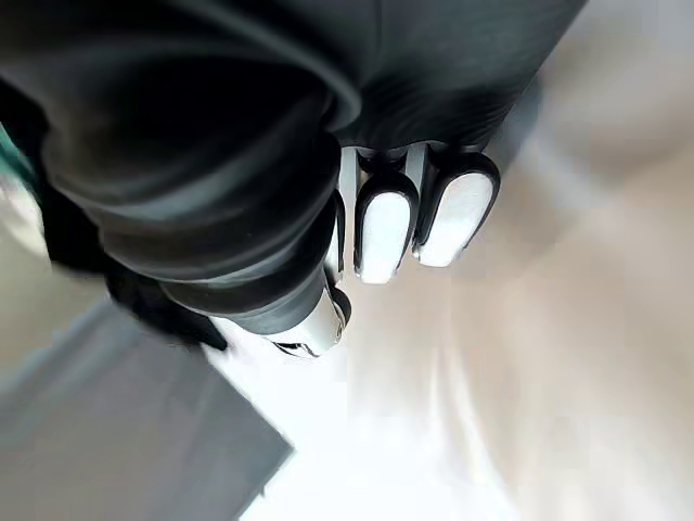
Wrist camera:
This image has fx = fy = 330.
The spot at 397,92 to the spot at 688,436, how far (inches)? Just the number. 6.7
Distance of the spot at 673,492 from the lens (inches)? Just the number. 4.9
The spot at 688,436 or the spot at 397,92: which one is nearer the camera? spot at 397,92
I'd like the distance from the camera to the spot at 161,210. (Unit: inches) Just the number. 1.9
Which is closer: the spot at 169,259, the spot at 673,461? spot at 169,259
